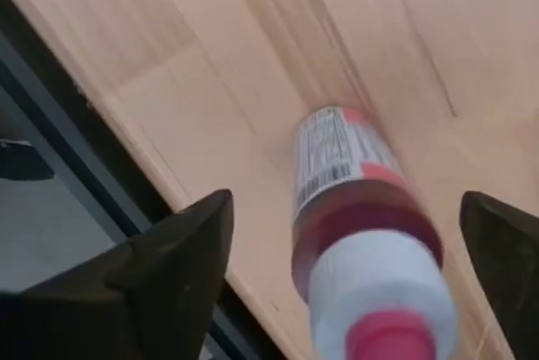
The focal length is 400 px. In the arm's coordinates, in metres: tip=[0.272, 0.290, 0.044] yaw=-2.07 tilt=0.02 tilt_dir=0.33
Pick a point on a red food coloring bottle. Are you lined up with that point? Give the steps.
Red food coloring bottle: pixel (358, 220)
Spot straight below the gripper: (357, 209)
Offset right in the image ≈ -0.001 m
Offset up in the image ≈ 0.006 m (as if seen from straight overhead; perspective puts the point's pixel below the landing spot)
Image right, in the arm's axes = (cos(yaw), sin(yaw)) = (cos(-2.07), sin(-2.07)) = (-0.479, -0.878)
Image up, in the arm's axes = (-sin(yaw), cos(yaw)) = (0.878, -0.479)
Move = offset right * image right + offset up * image up = -0.001 * (-0.479, -0.878) + 0.006 * (0.878, -0.479) = (0.006, -0.002) m
Target = tip + move = (0.272, 0.290) + (0.006, -0.002) = (0.278, 0.288) m
Length of the move = sqrt(0.006^2 + (-0.002)^2) = 0.006 m
Lined up (within 0.02 m)? 0.006 < 0.02, so yes
